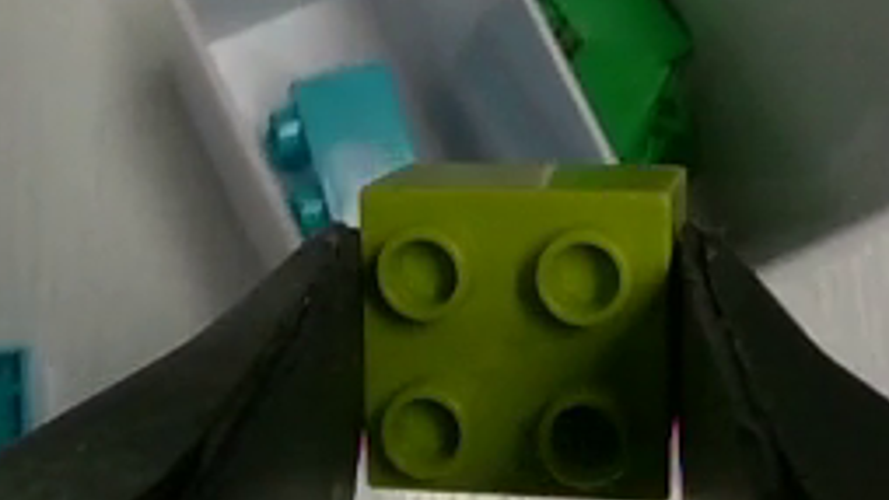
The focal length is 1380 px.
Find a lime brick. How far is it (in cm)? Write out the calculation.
Pixel: (516, 277)
Edges: (515, 492), (524, 167)
Span in pixels = sqrt((524 - 515)^2 + (492 - 167)^2) = 325 px
True span: about 3.2 cm
Distance from the camera = focal length * true span / span in pixels = 1380 * 3.2 / 325 = 13.6 cm
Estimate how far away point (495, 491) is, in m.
0.137
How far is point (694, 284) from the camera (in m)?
0.126
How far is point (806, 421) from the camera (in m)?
0.092
